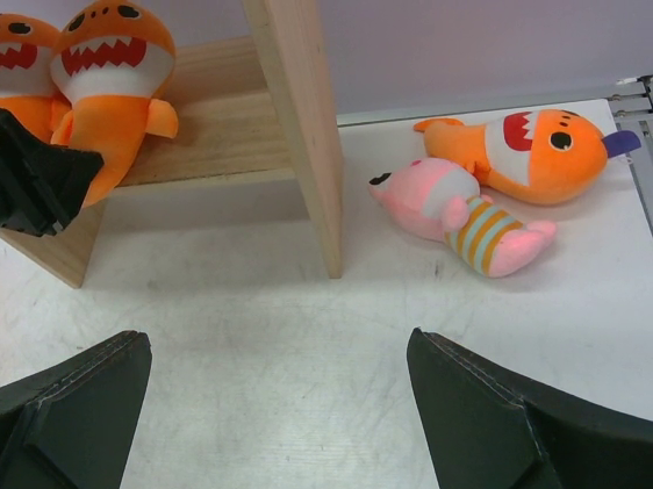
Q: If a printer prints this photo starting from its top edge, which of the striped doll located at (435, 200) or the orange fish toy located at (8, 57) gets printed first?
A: The orange fish toy
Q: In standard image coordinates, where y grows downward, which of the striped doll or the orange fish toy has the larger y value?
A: The striped doll
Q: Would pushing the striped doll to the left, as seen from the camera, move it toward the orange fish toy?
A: Yes
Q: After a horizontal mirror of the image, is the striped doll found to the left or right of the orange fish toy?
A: Left
